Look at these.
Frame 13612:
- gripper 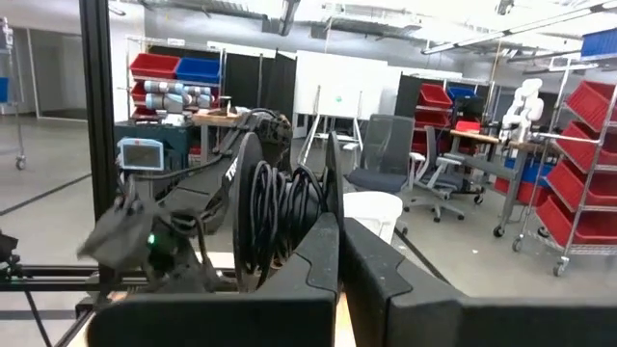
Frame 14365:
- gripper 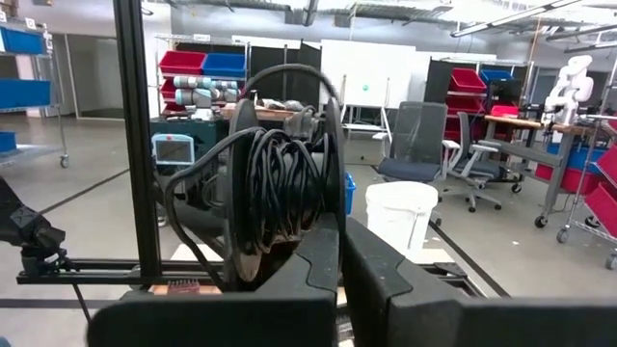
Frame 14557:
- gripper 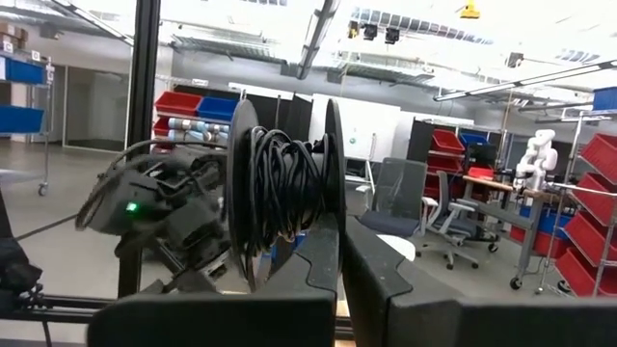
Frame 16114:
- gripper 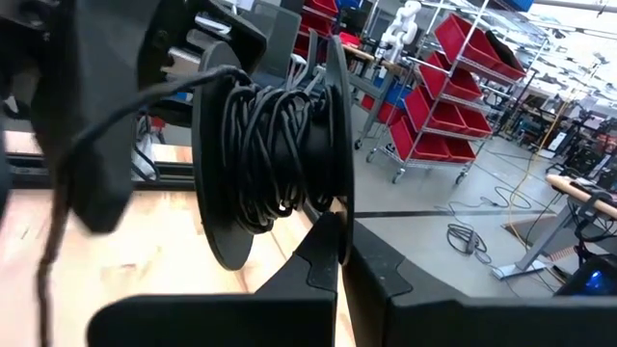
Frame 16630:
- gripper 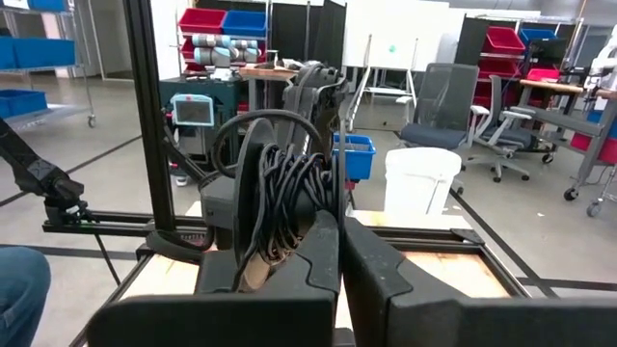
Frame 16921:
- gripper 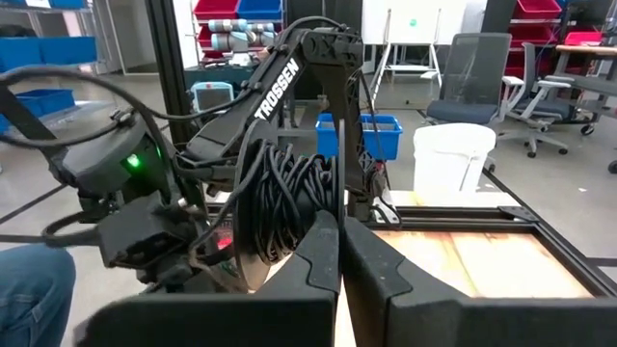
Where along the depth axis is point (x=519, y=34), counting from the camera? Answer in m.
roughly 3.7 metres
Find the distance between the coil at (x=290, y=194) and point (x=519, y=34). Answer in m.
roughly 4.6 metres
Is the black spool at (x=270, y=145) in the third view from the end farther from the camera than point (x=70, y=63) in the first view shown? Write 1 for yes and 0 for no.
0
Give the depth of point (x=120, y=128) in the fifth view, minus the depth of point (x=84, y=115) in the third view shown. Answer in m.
-1.5 metres
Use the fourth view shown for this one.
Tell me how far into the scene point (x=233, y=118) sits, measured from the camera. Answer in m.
roughly 0.1 metres
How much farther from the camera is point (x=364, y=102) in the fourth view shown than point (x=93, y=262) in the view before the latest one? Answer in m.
2.0 metres
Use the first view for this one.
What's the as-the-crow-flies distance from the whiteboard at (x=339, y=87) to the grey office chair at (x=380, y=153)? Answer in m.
roughly 2.1 metres
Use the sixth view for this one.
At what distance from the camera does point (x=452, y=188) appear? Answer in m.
roughly 1.8 metres
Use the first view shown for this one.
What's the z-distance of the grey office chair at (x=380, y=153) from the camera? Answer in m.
roughly 3.1 metres
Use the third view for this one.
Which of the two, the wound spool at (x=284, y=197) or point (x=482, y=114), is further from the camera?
point (x=482, y=114)
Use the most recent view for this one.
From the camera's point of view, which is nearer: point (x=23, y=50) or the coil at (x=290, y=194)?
the coil at (x=290, y=194)
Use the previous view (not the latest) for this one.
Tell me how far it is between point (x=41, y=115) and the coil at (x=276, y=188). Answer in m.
roughly 4.6 metres
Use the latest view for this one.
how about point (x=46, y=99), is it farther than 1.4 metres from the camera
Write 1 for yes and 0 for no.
1
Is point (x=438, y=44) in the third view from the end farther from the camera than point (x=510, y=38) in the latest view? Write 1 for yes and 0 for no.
1
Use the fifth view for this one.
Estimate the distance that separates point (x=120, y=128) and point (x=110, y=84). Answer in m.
roughly 2.3 metres
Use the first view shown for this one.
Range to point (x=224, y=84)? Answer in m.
roughly 3.8 metres
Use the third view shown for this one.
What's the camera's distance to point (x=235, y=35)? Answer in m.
roughly 5.0 metres
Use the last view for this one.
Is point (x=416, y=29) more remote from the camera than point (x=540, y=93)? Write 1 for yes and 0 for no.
1
